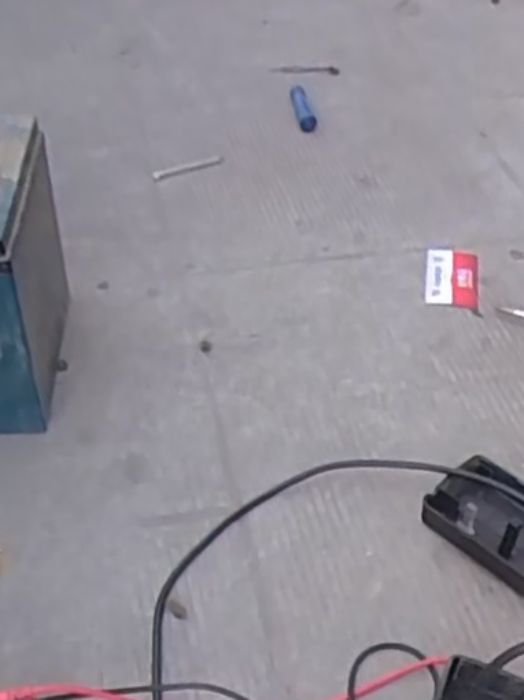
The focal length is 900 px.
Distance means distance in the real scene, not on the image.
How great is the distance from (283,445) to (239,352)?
0.120 meters

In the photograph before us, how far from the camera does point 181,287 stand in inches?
33.51

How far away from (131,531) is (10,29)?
2.896 ft

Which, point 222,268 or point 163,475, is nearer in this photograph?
point 163,475

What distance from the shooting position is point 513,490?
2.090ft

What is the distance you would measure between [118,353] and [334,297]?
0.207m

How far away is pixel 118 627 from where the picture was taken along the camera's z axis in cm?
56.5

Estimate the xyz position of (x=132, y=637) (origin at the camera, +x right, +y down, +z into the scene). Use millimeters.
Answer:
(-83, 184, 563)

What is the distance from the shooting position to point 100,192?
0.975m

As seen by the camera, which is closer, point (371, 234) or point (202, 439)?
point (202, 439)

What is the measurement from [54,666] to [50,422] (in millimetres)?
217

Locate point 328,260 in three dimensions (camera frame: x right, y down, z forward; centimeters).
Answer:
(6.6, -8.7, 89.6)

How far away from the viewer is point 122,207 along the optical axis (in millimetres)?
951

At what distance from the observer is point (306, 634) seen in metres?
0.562

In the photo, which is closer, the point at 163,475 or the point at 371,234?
the point at 163,475

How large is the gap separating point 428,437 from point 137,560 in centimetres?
24.8

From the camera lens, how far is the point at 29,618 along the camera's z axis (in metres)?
0.568

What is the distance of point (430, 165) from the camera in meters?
1.051

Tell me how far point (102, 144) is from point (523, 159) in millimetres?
487

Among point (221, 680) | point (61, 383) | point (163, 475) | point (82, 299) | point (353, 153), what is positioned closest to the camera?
point (221, 680)

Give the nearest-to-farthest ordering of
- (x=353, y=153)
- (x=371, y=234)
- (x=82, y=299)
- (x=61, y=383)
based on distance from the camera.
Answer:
(x=61, y=383) < (x=82, y=299) < (x=371, y=234) < (x=353, y=153)

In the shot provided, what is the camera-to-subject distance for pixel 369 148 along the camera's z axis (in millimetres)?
1071

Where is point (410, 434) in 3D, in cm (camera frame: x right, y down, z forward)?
(11.8, 6.7, 70.4)
